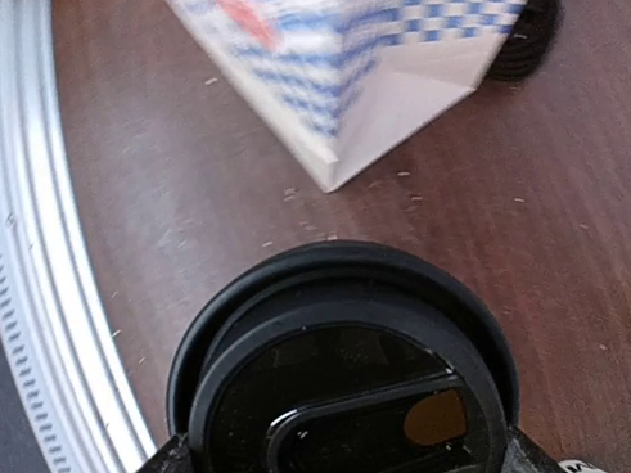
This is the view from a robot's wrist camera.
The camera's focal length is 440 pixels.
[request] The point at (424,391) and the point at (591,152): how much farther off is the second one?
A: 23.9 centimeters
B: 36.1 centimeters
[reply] A
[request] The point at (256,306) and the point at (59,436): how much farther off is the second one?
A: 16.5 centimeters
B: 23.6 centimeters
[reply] B
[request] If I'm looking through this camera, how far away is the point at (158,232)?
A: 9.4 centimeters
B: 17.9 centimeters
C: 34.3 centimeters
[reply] C
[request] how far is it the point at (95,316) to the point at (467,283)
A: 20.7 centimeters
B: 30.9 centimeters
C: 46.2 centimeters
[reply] B
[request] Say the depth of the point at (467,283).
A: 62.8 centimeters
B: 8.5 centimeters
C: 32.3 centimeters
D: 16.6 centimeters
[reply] C
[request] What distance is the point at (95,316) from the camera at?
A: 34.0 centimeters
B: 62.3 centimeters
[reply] A
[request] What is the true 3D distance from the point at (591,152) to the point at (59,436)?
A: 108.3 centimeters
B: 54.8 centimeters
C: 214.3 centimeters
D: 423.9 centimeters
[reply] B
